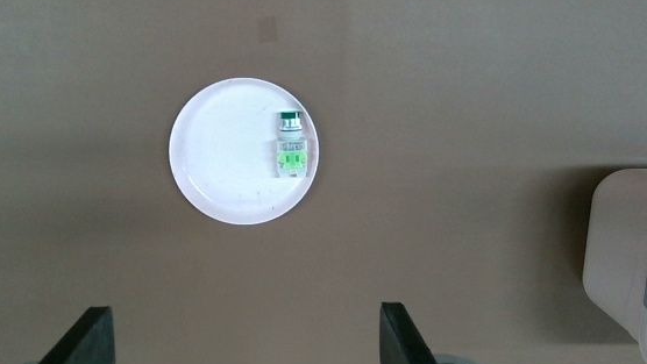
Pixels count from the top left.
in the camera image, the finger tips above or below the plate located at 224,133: Below.
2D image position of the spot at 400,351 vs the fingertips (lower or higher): Lower.
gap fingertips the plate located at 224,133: 42 cm.
